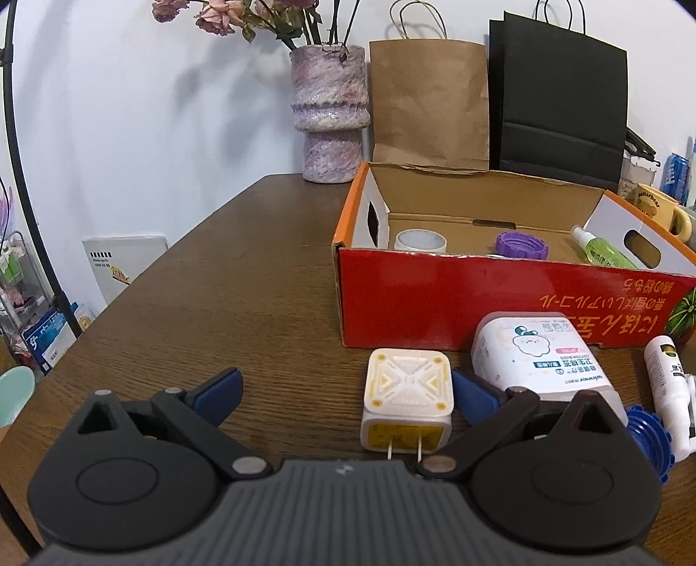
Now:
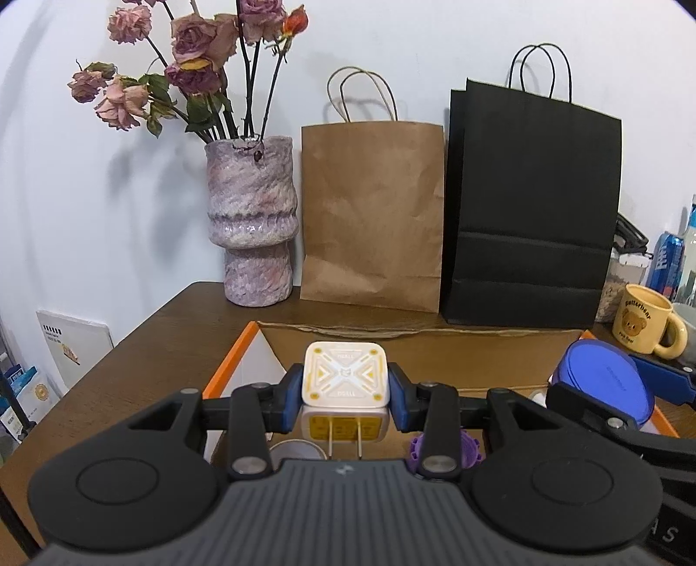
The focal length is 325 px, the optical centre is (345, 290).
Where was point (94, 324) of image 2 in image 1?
[150, 237]
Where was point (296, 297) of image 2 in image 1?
hidden
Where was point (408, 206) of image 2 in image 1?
[462, 103]
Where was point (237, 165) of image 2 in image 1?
[325, 64]
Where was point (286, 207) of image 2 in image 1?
[363, 100]
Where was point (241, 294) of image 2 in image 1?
[322, 171]
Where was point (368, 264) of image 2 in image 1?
[430, 148]
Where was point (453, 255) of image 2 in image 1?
[499, 141]
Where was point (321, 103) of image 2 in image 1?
[384, 25]
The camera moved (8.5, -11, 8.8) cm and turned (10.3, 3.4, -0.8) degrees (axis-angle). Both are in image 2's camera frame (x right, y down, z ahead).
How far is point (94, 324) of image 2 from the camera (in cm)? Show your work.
Same point in image 1: (150, 237)
Lens distortion: too large to triangulate
Depth by eye ≈ 69.2 cm
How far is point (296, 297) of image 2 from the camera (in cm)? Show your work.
Same point in image 1: hidden, so can't triangulate
Depth by eye ≈ 51.0 cm
